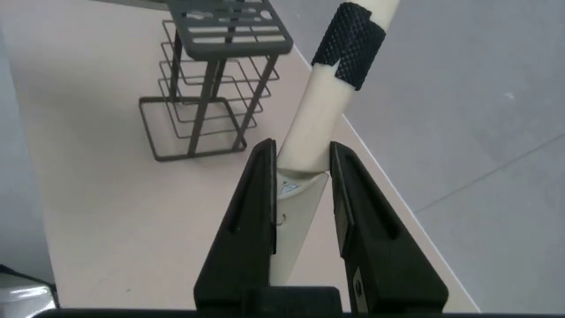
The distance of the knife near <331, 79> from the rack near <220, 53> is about 24.3 centimetres.
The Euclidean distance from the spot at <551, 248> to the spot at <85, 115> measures 70.4 centimetres.
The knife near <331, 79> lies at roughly 10.0 centimetres from the camera.
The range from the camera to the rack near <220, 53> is 31.1 centimetres.
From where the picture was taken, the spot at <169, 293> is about 33.8 centimetres away.
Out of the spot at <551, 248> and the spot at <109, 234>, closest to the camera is the spot at <109, 234>.
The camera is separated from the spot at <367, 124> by 63.4 centimetres.
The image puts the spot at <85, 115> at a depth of 41.3 centimetres.
